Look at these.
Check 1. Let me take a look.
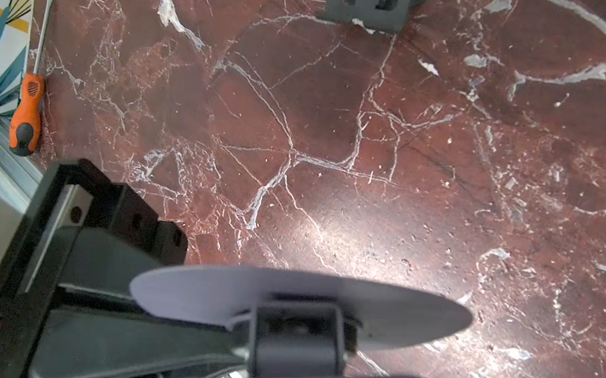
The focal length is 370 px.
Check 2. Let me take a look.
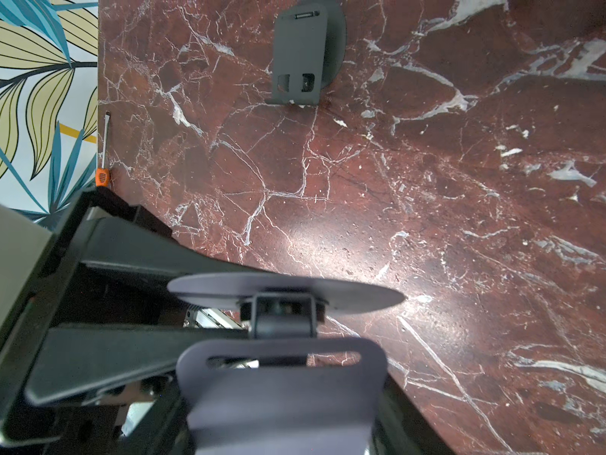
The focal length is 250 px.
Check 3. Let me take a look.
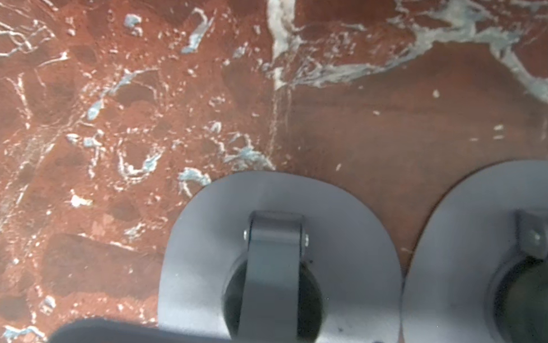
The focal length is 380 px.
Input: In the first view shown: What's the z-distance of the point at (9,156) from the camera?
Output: 20.7 in.
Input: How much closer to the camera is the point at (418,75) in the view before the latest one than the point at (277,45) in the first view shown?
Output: 2.8 in.
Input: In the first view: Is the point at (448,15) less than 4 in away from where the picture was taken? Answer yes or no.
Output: No.
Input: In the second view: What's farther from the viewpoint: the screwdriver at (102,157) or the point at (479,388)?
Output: The screwdriver at (102,157).
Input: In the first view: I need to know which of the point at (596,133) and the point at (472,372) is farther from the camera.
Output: The point at (472,372).
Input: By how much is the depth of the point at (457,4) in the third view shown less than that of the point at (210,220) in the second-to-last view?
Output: 9.8 in.
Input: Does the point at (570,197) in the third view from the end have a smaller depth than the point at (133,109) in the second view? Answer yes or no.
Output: Yes.
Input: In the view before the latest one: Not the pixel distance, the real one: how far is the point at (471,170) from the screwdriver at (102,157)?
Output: 23.2 in.
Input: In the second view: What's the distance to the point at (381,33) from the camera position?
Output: 9.4 in.
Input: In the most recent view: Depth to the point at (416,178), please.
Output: 5.1 in.
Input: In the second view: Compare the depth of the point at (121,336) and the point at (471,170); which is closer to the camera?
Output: The point at (121,336).
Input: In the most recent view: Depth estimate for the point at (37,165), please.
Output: 5.6 in.
